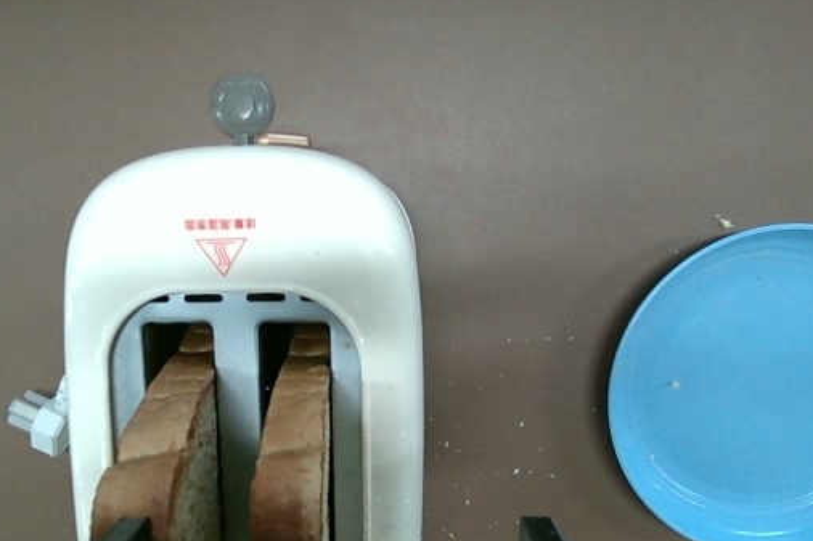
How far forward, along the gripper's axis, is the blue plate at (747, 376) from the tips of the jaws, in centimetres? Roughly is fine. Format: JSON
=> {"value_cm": 21}
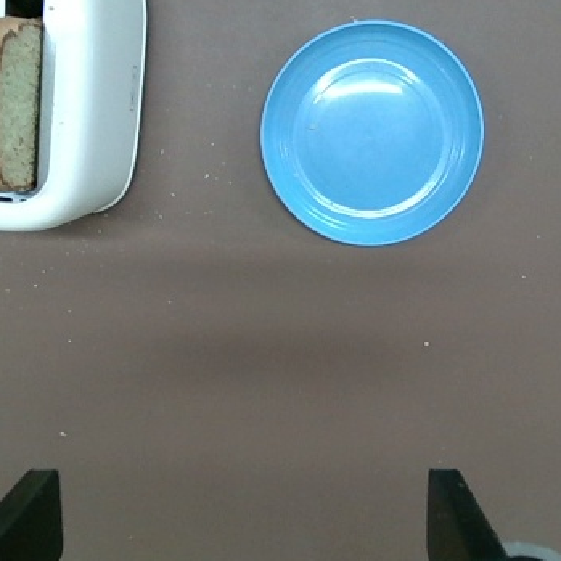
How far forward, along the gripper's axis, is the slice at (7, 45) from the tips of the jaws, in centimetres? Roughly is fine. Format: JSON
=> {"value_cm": 21}
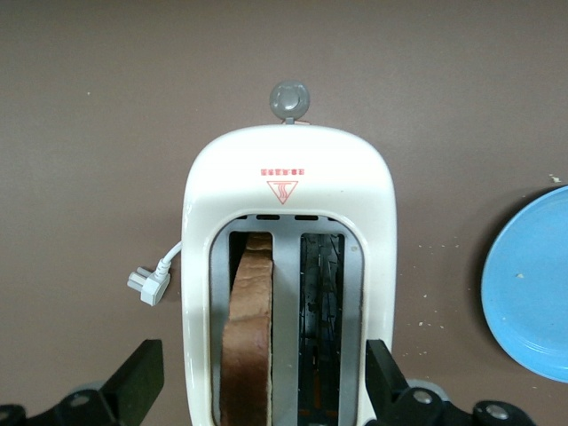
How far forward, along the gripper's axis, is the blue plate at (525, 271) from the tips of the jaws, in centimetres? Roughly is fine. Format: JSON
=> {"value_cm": 18}
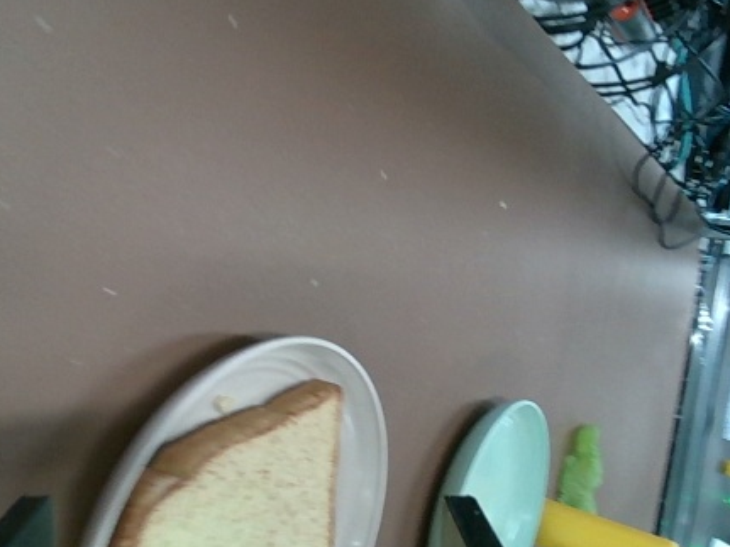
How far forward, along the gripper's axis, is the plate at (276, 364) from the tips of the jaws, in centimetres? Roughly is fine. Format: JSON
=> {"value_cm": 15}
